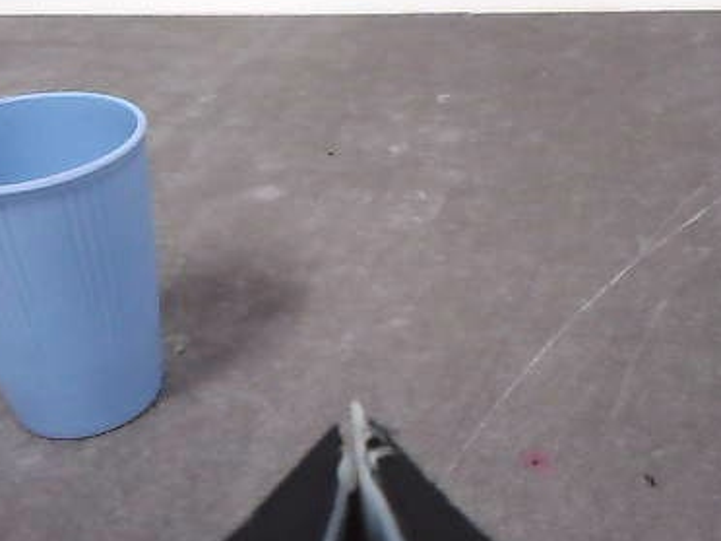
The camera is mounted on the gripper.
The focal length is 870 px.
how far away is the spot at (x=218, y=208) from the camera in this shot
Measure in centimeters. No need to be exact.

47 centimeters.

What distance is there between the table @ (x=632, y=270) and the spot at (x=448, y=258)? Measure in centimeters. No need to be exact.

8 centimeters.

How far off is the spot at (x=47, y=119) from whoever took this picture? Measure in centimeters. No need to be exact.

33 centimeters.

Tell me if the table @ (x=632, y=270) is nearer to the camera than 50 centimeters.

Yes.

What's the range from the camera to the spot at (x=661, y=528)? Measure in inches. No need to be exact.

11 inches.

